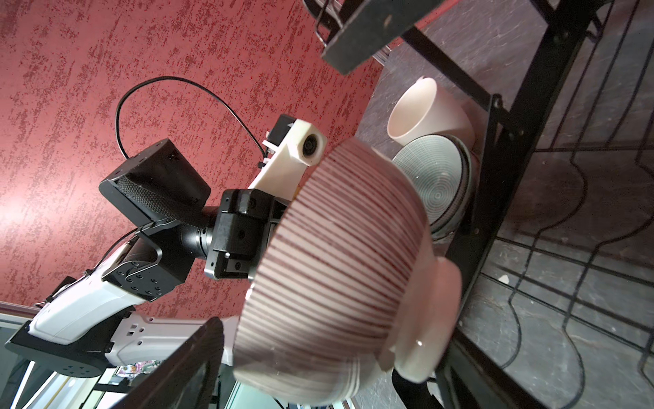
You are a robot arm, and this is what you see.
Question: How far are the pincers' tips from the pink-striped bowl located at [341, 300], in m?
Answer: about 0.039m

